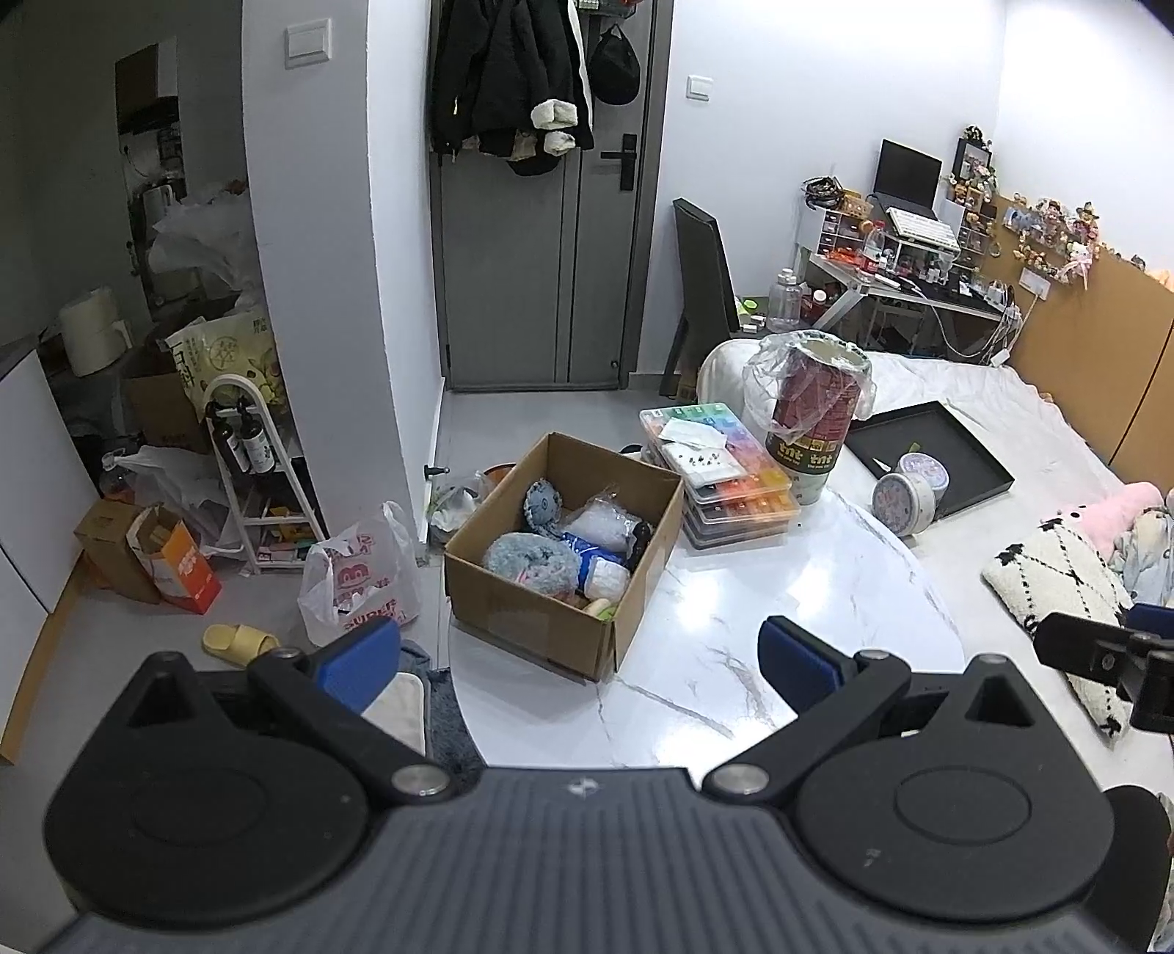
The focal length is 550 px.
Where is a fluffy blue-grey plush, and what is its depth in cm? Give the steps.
Location: (544, 564)
Endpoints: (493, 543), (577, 578)
Apparent span = sqrt((577 - 493)^2 + (578 - 543)^2) = 91 px
Physical span: about 8.0 cm
Distance = focal length * physical span / apparent span = 550 * 8.0 / 91 = 48.4 cm
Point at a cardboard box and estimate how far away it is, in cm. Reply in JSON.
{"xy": [527, 621], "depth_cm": 44.0}
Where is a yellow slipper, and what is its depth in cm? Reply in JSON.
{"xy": [234, 643], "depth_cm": 112.0}
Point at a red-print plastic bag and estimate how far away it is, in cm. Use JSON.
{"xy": [356, 577], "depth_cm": 114.8}
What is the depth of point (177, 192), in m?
1.722
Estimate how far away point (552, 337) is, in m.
2.102
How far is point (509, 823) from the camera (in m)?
0.052
